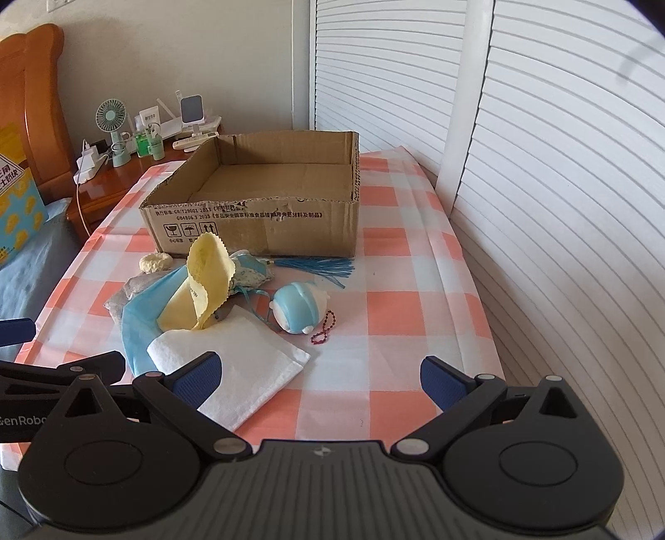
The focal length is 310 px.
(1) farther from camera: the point at 385,224 than the point at 173,327?
Solution: Yes.
(2) Work out how far the point at 280,92 is from the camera's viewpoint. I need it in centimetres.
Solution: Around 96.5 cm.
(3) Which lies at a shorter distance from the camera: the point at 530,71 or the point at 539,369?
Solution: The point at 530,71.
(4) Is the point at 532,349 less than 18 cm out from the lens?
Solution: No.
(5) I'm wondering how far the point at 173,327 is from the point at 385,224. I need it in centimetres.
Solution: Around 28.9 cm.
(6) Tell me the distance from the viewpoint to the point at 248,210. I need it in centimetres.
Solution: Around 30.8 cm.
